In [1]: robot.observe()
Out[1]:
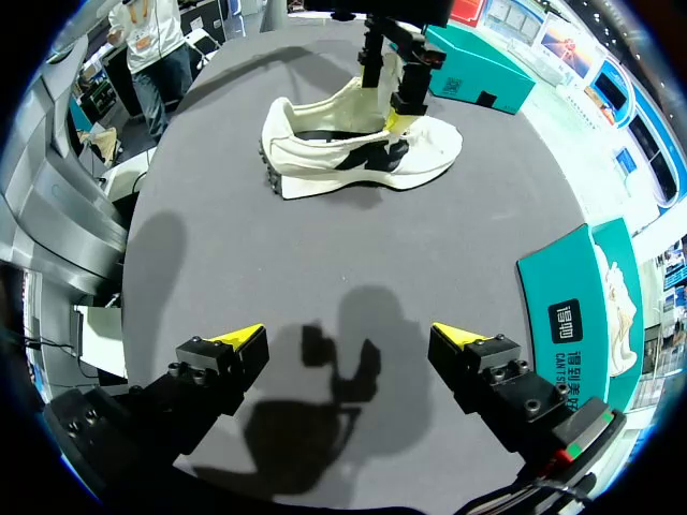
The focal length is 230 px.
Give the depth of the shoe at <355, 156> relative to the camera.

24.2 centimetres

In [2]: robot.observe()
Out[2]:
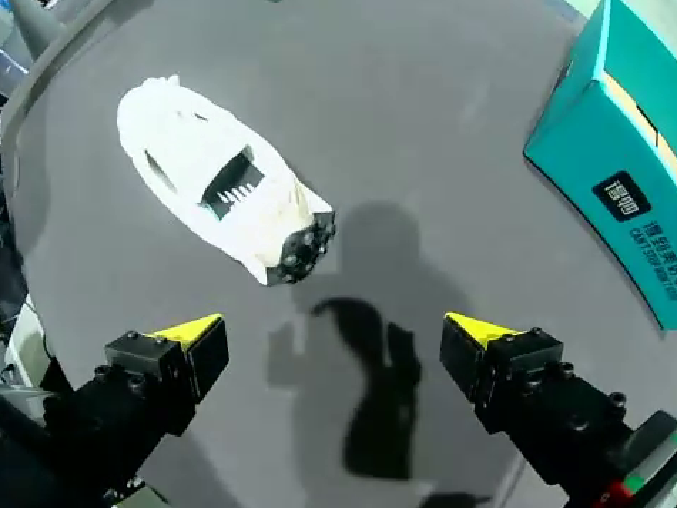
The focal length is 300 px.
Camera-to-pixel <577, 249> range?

26.1 centimetres

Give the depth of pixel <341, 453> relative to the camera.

25.1 centimetres

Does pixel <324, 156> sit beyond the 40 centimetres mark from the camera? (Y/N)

N

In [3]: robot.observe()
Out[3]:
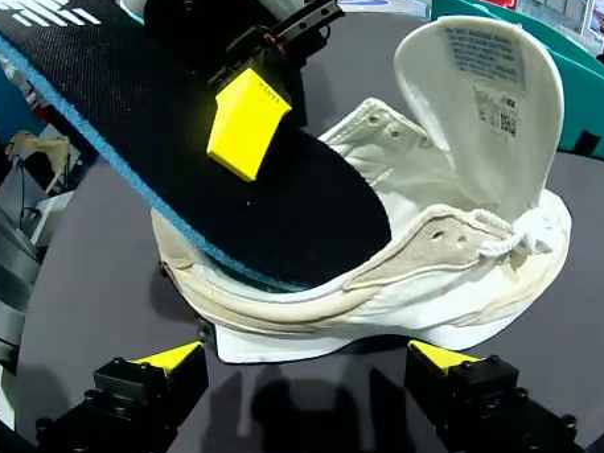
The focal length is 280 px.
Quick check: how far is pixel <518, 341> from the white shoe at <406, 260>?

15.1 centimetres

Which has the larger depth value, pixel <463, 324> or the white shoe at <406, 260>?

pixel <463, 324>

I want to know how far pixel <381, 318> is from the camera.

11.5 centimetres

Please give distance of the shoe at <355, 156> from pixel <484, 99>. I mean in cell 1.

45.8 centimetres

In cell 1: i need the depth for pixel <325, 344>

22.9 centimetres

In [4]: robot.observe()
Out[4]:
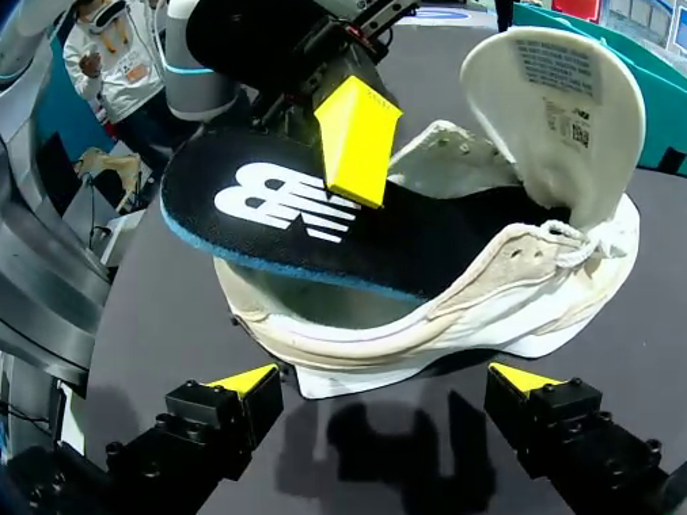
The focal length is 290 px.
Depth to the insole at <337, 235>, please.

8.8 centimetres

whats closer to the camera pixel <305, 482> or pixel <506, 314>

pixel <506, 314>

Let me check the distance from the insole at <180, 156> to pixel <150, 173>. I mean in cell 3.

1.3 centimetres

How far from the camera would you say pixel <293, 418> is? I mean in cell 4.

17.1 centimetres

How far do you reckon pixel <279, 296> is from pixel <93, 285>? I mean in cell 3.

23.4 centimetres

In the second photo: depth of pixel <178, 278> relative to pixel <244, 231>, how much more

9.2 centimetres

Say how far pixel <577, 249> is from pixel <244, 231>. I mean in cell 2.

33.7 centimetres

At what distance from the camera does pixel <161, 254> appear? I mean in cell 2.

28.5 centimetres

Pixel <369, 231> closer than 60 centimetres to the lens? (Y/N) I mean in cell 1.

Y

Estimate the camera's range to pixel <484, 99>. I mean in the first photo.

40.5 centimetres

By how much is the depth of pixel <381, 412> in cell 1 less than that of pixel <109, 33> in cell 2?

14.6 centimetres

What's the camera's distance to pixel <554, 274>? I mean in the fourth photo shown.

10.1 centimetres

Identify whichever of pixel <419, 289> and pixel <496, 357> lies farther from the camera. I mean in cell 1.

pixel <419, 289>

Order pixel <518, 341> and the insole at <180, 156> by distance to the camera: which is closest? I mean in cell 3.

the insole at <180, 156>

